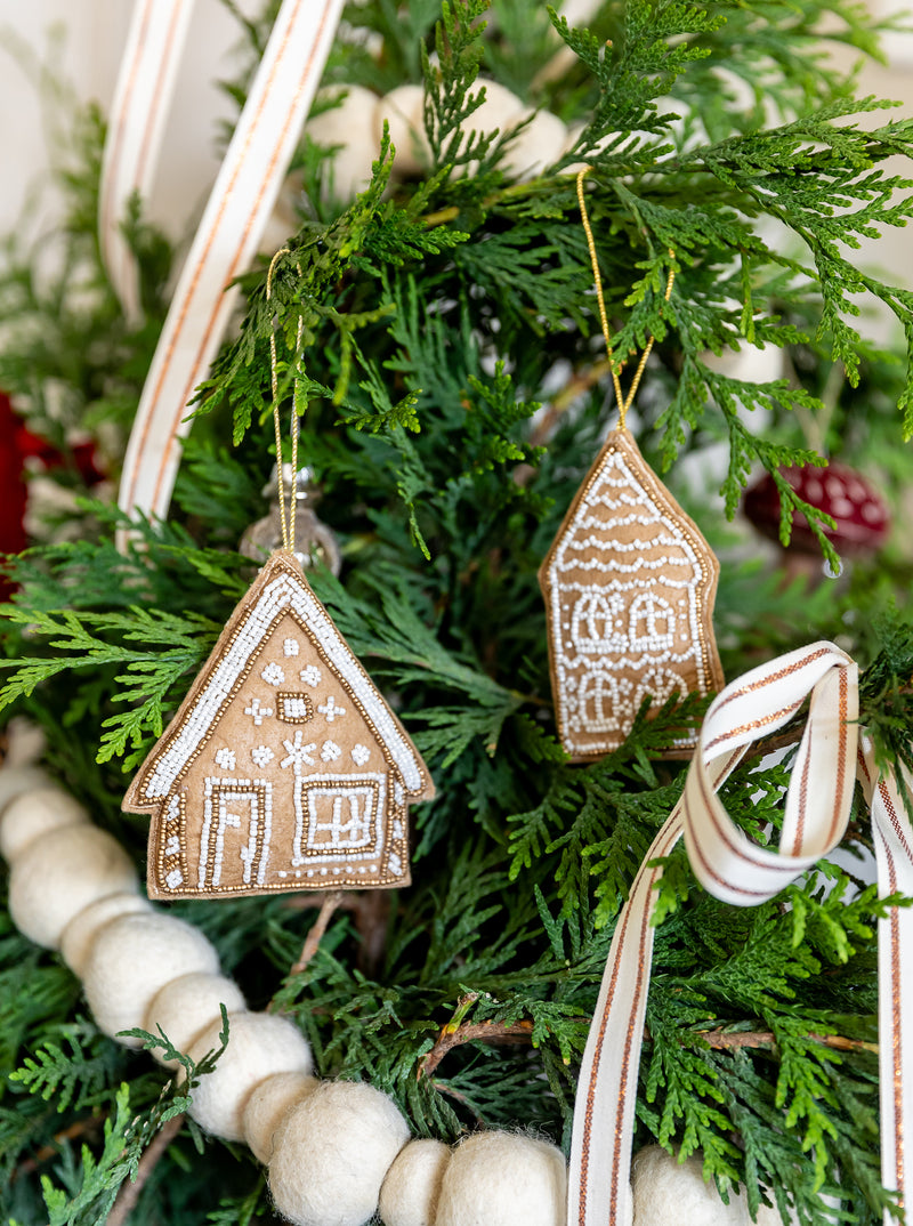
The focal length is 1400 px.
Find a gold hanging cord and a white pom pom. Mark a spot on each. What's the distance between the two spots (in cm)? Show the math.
Gold hanging cord: pixel (276, 420), depth: about 41.5 cm
White pom pom: pixel (139, 966), depth: about 44.5 cm
Offset in the image plane: about 17.6 cm
Depth offset = 44.5 - 41.5 = 3.0 cm
Distance = sqrt(offset in the image plane^2 + depth offset^2) = sqrt(17.6^2 + 3.0^2) = 17.9 cm
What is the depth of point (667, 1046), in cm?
39.2
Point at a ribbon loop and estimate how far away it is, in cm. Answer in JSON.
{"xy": [808, 782], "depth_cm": 38.7}
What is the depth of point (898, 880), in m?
0.38
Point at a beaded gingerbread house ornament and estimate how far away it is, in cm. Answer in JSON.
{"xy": [281, 744], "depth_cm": 42.0}
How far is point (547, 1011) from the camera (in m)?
0.40
